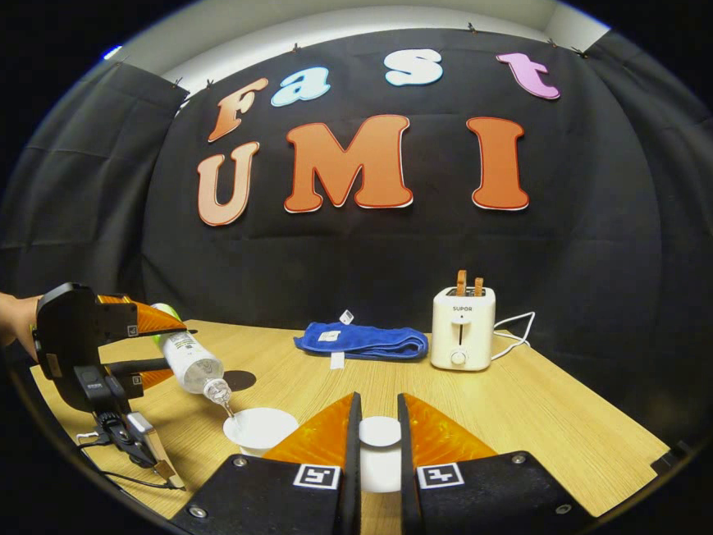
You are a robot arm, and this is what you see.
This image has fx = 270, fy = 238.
further back: the folded blue towel at pixel [361, 342] or the cream toaster at pixel [462, 330] ... The folded blue towel
the wooden table at pixel [546, 421] observed depth ... 22.1 cm
lens-to-point [354, 352] distance ... 57.4 cm
point [201, 308] depth (from camera) ... 86.6 cm
farther from lens, point [356, 253] or point [230, 308] ... Point [230, 308]
point [300, 391] depth value ... 40.2 cm
depth at point [359, 271] ... 71.2 cm
